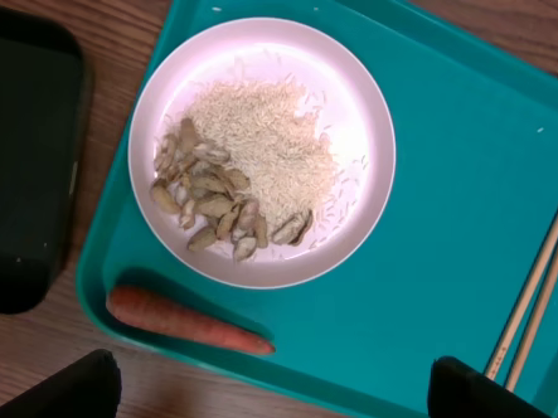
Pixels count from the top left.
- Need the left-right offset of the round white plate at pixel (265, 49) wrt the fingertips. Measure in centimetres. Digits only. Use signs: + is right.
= -0.7
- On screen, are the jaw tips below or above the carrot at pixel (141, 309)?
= below
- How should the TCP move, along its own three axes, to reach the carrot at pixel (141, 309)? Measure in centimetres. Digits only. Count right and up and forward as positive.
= (-9.3, -10.5, 16.0)
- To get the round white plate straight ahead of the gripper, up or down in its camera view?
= up
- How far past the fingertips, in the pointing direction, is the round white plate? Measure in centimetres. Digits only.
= 24.2
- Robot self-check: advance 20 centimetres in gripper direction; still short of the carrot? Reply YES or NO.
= NO
